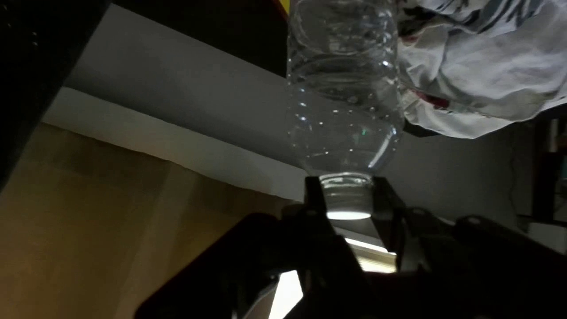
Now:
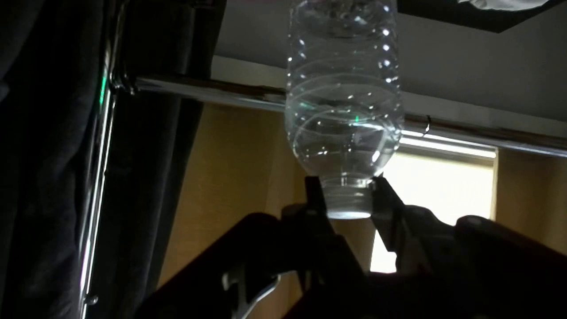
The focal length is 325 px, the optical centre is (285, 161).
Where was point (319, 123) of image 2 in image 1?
moved
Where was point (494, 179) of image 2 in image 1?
hidden
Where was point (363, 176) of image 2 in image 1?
moved
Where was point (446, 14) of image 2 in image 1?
hidden
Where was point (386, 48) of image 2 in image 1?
moved
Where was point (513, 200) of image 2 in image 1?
hidden
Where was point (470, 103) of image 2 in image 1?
hidden
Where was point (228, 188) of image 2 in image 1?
[64, 287]
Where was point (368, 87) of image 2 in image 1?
moved
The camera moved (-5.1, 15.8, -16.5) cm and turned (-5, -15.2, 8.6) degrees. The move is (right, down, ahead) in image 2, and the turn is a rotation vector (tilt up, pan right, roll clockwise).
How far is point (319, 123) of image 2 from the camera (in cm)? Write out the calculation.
Same point in image 1: it moved, so can't triangulate
Depth: about 15.2 cm
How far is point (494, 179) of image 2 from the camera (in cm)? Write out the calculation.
Same point in image 1: hidden, so can't triangulate
Depth: about 108.2 cm
